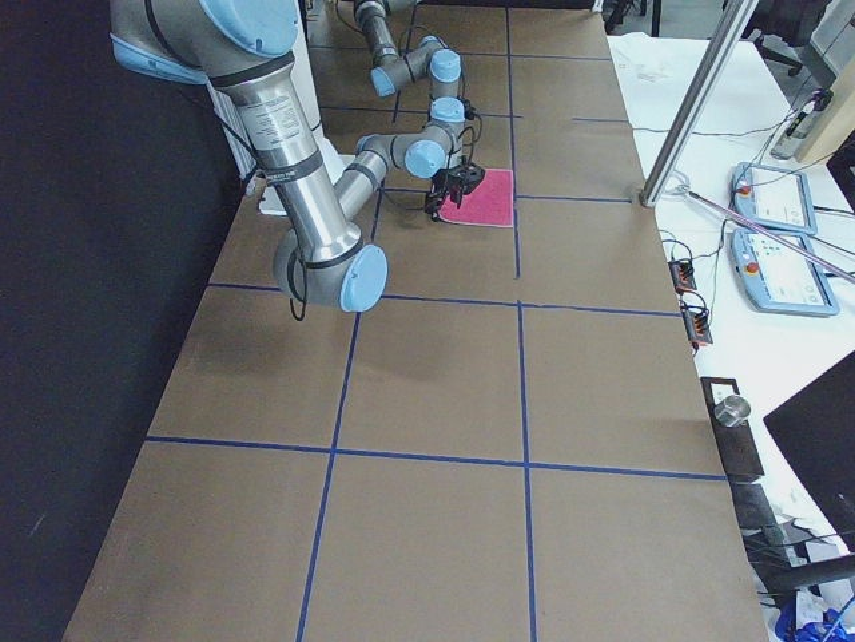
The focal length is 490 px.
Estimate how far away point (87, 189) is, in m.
0.91
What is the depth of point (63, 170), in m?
0.84
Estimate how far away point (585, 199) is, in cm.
145.5
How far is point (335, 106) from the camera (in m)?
1.72
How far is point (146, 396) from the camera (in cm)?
120.1
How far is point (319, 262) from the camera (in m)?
0.80
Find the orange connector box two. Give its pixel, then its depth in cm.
(695, 317), 129.2 cm
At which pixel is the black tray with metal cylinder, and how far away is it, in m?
(738, 444), 1.066 m
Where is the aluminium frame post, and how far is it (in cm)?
(673, 146), 126.2 cm
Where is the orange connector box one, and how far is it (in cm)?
(683, 273), 137.3 cm
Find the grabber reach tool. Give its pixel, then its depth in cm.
(676, 183), 162.8 cm
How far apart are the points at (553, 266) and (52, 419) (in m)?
1.14
